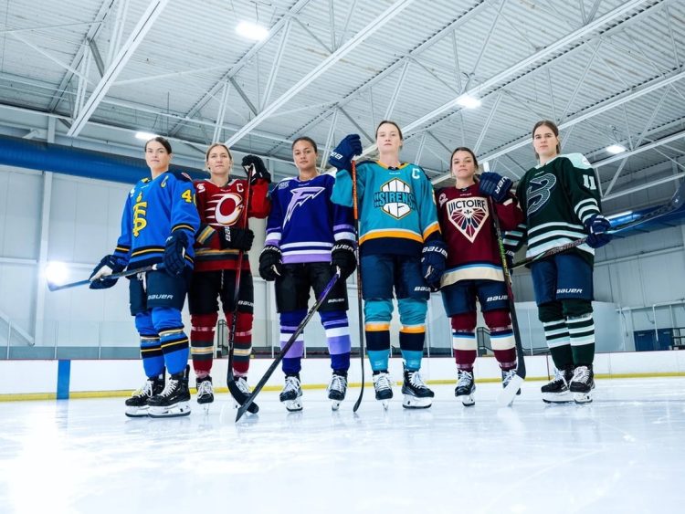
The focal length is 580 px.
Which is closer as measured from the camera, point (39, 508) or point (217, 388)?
point (39, 508)

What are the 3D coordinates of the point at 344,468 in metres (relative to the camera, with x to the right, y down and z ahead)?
(0.00, 0.39, 1.07)

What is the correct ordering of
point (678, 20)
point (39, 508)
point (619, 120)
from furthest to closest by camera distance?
point (619, 120) → point (678, 20) → point (39, 508)

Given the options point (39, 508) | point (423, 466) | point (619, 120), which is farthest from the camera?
point (619, 120)

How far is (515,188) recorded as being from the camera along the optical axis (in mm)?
3018

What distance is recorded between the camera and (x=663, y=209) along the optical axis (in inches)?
107

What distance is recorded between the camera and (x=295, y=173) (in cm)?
1305

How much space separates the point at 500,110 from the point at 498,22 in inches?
110

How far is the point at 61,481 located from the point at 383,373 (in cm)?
155

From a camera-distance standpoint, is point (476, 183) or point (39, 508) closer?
point (39, 508)

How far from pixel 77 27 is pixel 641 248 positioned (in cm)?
1427

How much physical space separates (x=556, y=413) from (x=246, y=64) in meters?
7.49

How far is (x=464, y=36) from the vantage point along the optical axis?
779cm

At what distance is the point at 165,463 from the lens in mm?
1185

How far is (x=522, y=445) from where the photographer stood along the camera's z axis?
49.8 inches

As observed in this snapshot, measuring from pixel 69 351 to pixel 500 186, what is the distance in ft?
20.3

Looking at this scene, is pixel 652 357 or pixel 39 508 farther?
pixel 652 357

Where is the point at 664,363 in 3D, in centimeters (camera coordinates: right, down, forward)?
(494, 164, 891)

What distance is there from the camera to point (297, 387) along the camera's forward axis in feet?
8.28

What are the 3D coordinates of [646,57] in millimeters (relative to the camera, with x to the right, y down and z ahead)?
(4062, -2663, 7766)

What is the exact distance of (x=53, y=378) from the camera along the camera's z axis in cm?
543

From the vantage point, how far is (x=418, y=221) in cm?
264

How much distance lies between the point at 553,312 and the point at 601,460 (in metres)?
1.64
